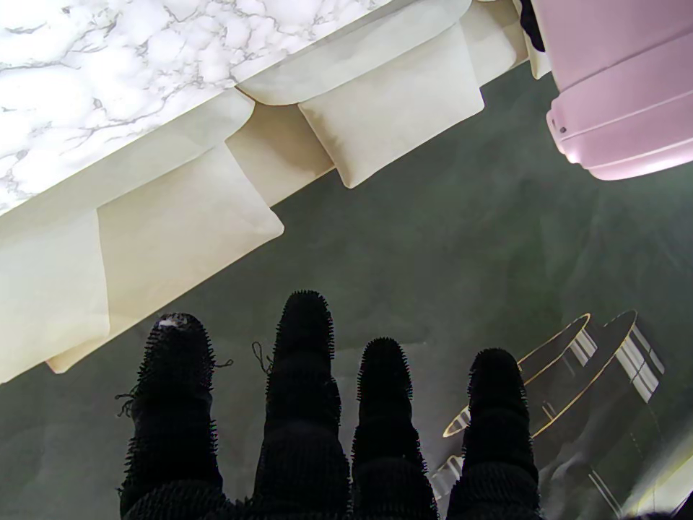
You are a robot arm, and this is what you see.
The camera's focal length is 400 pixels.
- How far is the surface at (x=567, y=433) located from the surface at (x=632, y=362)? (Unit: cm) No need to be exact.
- around 20 cm
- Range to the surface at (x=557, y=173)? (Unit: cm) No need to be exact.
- around 76 cm
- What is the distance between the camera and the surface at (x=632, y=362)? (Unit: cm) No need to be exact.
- around 73 cm
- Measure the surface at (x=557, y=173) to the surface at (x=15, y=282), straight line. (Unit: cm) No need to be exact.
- around 88 cm
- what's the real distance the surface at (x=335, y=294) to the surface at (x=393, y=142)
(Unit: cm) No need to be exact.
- around 27 cm
